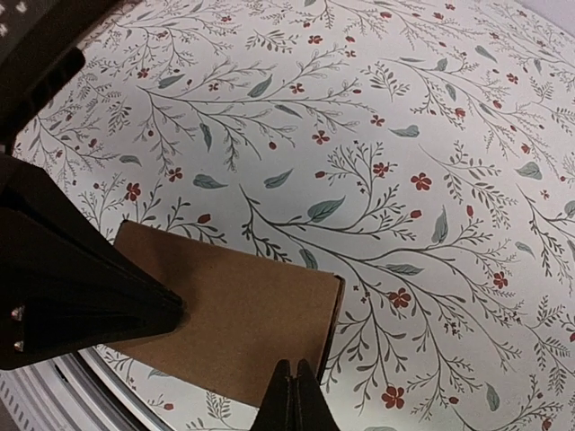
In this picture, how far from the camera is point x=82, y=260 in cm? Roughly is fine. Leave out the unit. 8
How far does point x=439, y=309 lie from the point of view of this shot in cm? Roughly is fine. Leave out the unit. 20
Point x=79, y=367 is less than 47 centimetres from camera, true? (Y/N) Y
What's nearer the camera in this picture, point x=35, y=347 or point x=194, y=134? point x=35, y=347
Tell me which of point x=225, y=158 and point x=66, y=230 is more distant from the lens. point x=225, y=158
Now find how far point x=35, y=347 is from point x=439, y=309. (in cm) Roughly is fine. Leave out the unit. 24
